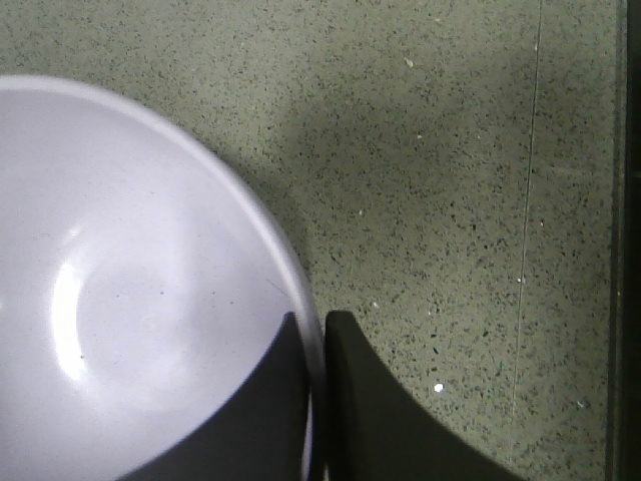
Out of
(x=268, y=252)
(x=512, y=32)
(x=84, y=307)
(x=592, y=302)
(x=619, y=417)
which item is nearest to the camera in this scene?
(x=268, y=252)

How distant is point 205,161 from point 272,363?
6.4 centimetres

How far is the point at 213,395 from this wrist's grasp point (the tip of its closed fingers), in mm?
51

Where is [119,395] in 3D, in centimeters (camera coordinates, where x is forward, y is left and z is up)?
(16.0, 6.4, -5.5)

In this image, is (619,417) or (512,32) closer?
(619,417)

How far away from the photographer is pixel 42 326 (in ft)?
0.530

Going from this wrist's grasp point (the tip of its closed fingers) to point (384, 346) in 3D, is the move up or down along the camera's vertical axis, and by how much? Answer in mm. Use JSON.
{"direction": "down", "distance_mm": 46}

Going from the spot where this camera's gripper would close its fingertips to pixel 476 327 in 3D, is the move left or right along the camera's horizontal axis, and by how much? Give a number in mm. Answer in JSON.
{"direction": "right", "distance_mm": 96}

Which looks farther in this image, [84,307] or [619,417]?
[619,417]

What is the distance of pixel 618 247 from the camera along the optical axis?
312 millimetres

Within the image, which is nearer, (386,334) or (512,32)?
(386,334)

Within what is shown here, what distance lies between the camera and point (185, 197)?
147 mm

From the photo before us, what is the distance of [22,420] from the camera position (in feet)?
0.505

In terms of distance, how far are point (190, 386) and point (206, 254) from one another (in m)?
0.042

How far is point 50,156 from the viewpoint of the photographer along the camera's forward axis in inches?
5.68

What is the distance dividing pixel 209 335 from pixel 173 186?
47mm

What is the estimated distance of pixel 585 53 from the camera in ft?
1.152

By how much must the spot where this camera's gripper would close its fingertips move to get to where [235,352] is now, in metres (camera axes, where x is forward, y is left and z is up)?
(0.031, 0.026, -0.009)

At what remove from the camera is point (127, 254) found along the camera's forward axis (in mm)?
159

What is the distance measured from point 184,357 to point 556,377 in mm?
235

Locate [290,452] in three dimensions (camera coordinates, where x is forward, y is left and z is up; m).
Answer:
(0.064, 0.004, -0.029)

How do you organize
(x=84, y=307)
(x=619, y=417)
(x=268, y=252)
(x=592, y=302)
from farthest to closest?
(x=592, y=302), (x=619, y=417), (x=84, y=307), (x=268, y=252)

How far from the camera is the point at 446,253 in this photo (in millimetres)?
324

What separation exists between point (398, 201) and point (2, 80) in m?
0.251

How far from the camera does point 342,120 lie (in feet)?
1.185

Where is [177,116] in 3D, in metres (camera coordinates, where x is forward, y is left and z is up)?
(0.376, 0.108, 0.081)

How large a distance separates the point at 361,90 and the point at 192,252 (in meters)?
0.248
